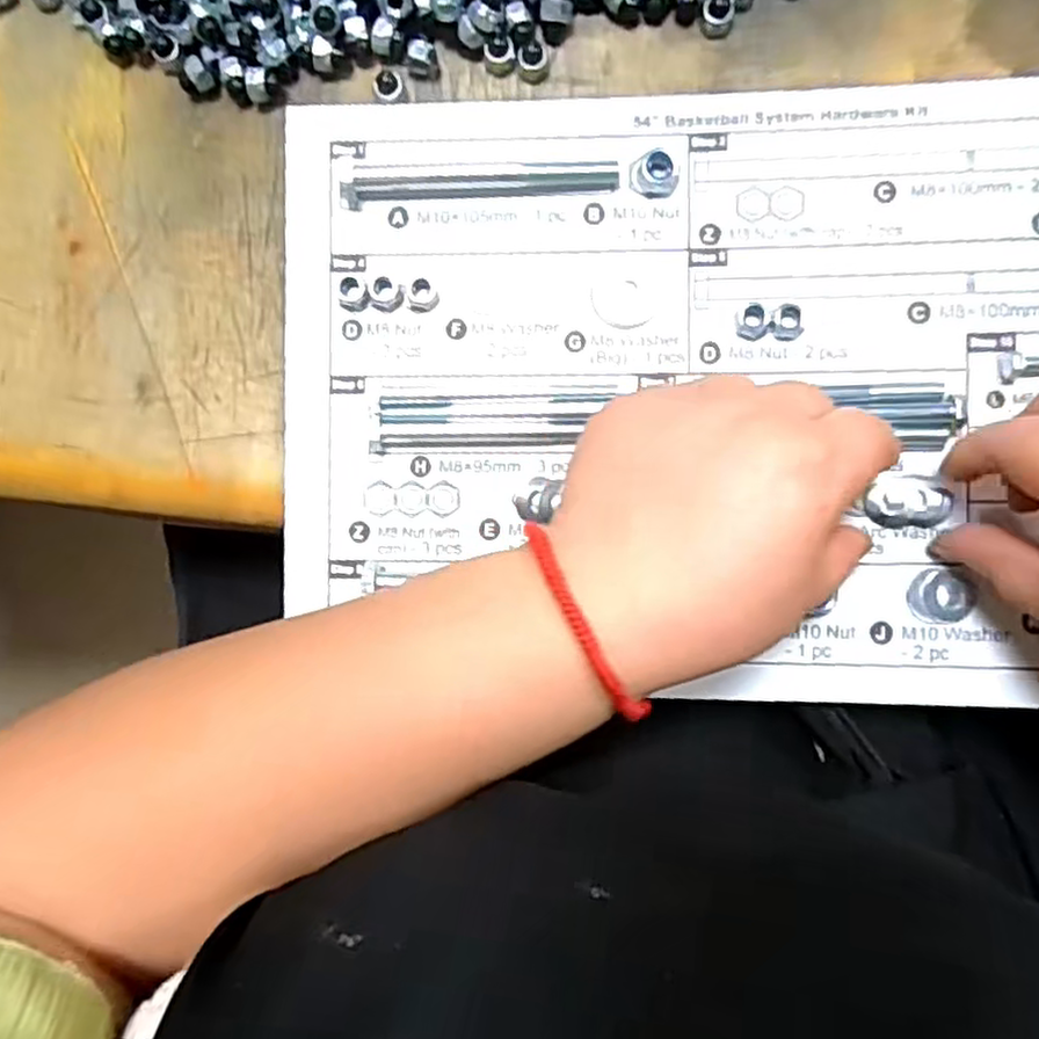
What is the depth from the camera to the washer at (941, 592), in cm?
31.0
